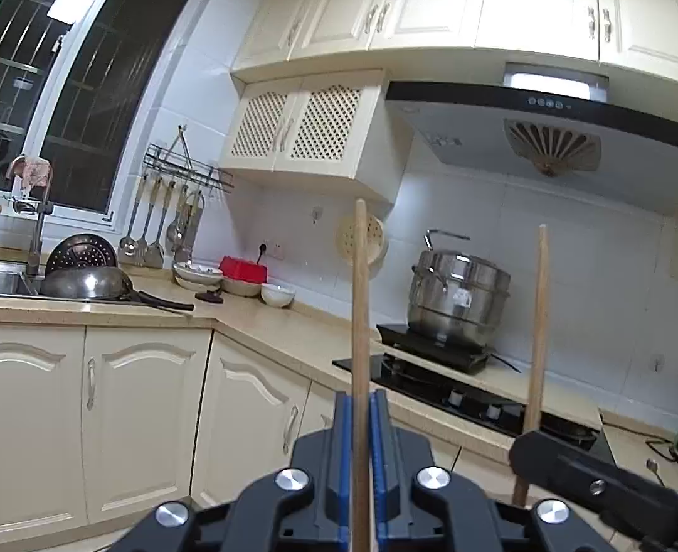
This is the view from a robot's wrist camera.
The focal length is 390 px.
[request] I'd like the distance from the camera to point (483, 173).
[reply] 133.5 cm
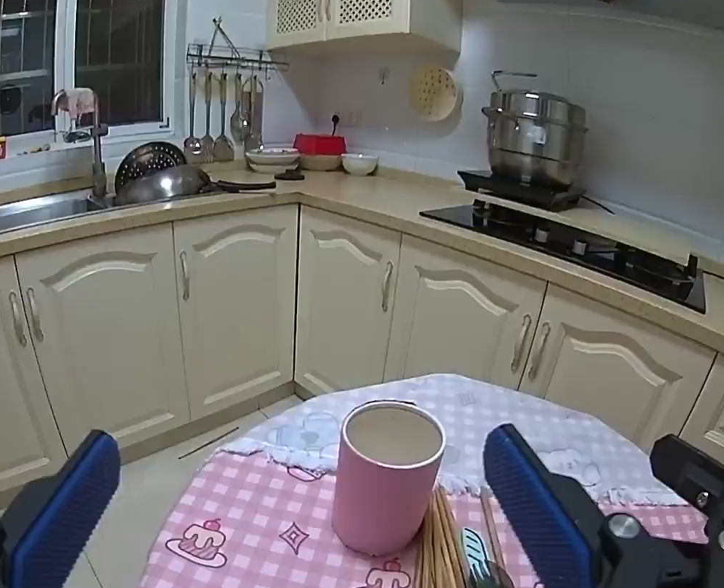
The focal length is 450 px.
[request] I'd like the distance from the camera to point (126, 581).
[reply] 82.7 cm
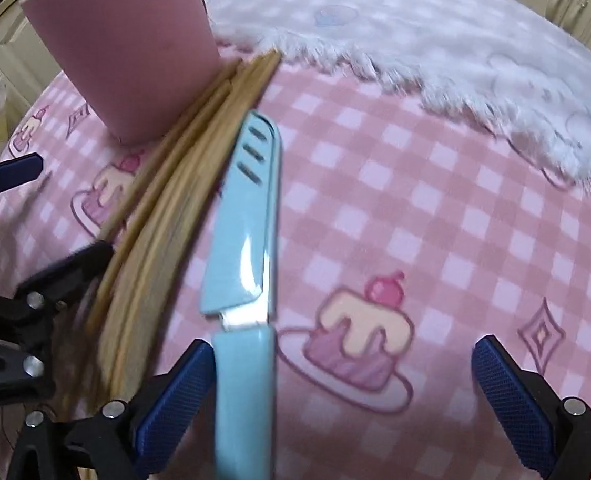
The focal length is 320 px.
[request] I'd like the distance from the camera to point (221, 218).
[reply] 13.5 cm
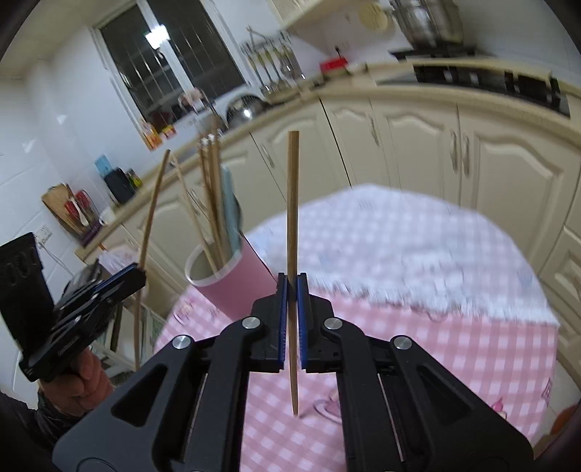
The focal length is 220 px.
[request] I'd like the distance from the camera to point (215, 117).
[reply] 135.1 cm
